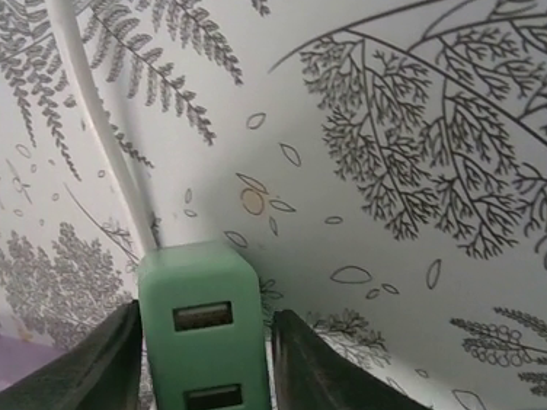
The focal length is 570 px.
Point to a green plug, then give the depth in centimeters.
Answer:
(207, 365), 12.7 centimeters

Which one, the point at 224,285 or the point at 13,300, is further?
the point at 13,300

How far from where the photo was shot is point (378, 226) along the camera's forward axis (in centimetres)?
12.9

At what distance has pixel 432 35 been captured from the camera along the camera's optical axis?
0.11 m

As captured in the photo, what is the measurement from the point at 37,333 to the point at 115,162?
0.471 feet

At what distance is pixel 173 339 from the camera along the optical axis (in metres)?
0.13

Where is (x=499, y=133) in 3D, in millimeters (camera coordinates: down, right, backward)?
(-13, 40, -107)

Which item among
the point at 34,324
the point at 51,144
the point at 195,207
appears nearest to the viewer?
the point at 195,207

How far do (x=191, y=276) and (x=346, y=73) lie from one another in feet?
0.18

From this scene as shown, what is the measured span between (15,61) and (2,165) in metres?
0.05

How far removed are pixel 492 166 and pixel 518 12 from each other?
2.6 cm

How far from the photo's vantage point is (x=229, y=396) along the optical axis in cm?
12.9

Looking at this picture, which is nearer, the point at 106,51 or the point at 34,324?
the point at 106,51

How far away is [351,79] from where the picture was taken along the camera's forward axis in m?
0.12

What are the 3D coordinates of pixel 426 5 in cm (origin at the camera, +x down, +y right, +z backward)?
(-3.5, 2.7, -10.7)

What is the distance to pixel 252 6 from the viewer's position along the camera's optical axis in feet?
0.43

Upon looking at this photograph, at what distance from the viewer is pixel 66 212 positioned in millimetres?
215

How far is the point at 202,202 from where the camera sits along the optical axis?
6.40 inches
